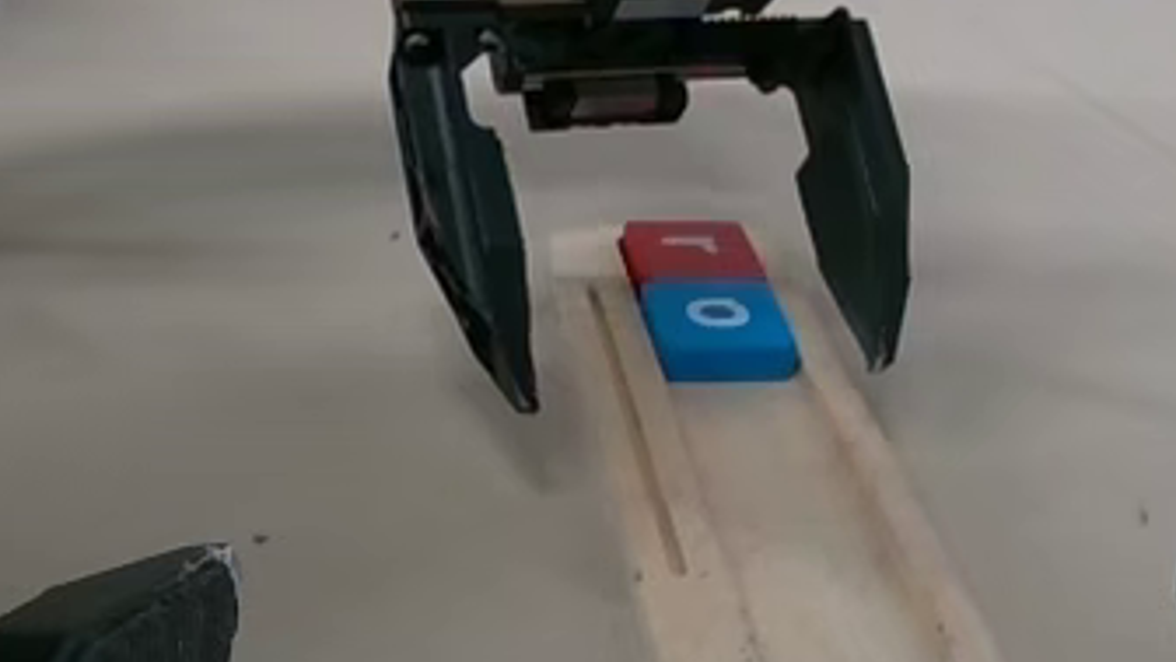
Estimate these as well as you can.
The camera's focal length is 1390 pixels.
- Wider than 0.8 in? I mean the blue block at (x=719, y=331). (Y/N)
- Y
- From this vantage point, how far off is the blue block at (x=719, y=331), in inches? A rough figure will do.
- 12 in
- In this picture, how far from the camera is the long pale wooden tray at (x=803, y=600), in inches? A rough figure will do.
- 9 in
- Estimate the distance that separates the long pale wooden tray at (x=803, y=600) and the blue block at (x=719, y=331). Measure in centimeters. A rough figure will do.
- 8 cm
